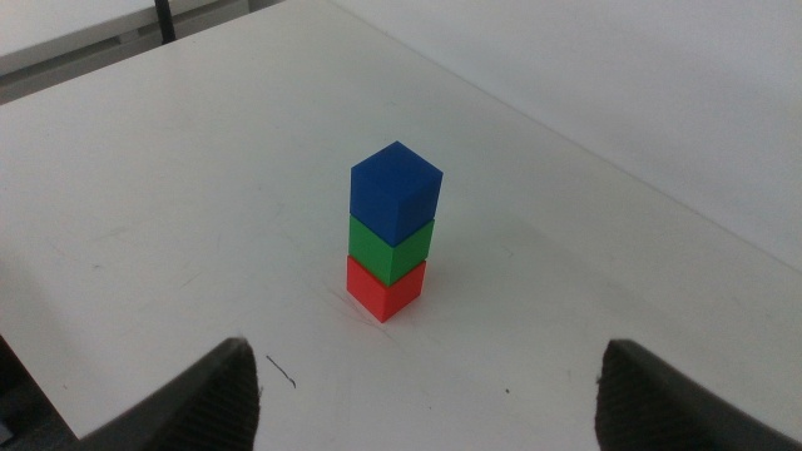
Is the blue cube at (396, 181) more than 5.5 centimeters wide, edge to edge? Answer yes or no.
Yes
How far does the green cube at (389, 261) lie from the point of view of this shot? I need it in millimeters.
451 millimeters
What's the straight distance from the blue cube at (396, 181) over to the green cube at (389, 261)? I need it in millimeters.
70 millimeters
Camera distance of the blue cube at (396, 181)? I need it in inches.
16.4 inches
